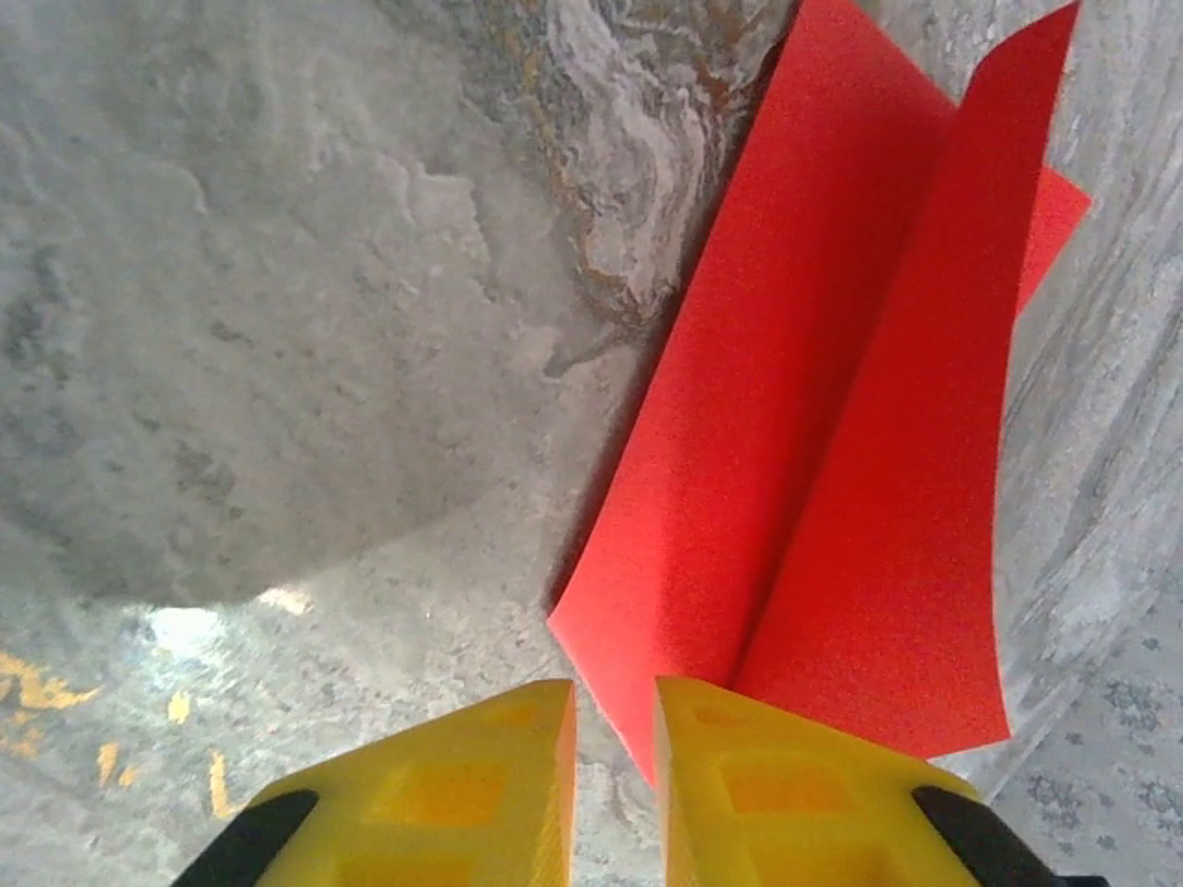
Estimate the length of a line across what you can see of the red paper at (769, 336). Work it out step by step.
Physical span ≈ 13.0 cm
Endpoints: (611, 722), (889, 43)
Span in the image = √((889 − 611)² + (722 − 43)²) = 734 px
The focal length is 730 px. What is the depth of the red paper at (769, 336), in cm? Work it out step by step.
Depth = focal length × physical span ÷ span in the image = 730 × 13.0 ÷ 734 = 12.9 cm
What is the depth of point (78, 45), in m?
0.054
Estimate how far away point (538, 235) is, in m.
0.086
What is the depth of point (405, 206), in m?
0.074
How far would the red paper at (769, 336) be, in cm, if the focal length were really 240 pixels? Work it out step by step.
Depth = focal length × physical span ÷ span in the image = 240 × 13.0 ÷ 734 = 4.3 cm
